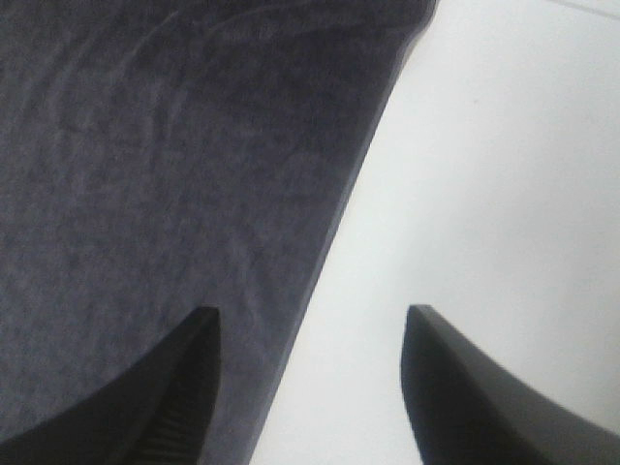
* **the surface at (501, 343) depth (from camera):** 33.9 centimetres.
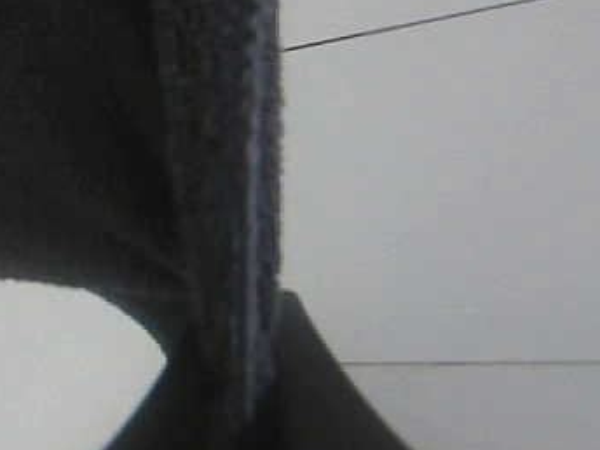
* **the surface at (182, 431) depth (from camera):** 8.4 centimetres.
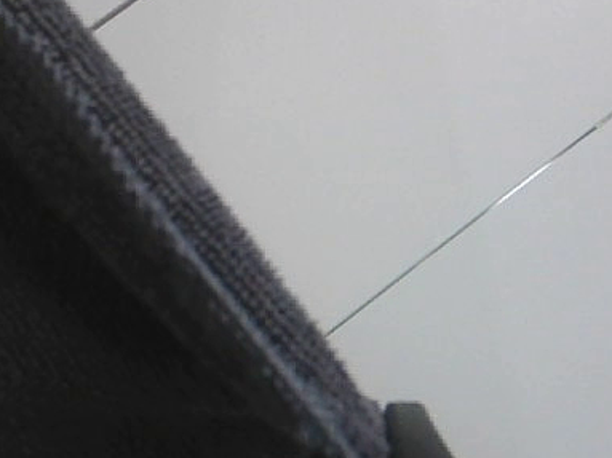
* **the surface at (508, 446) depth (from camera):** 55.5 centimetres.
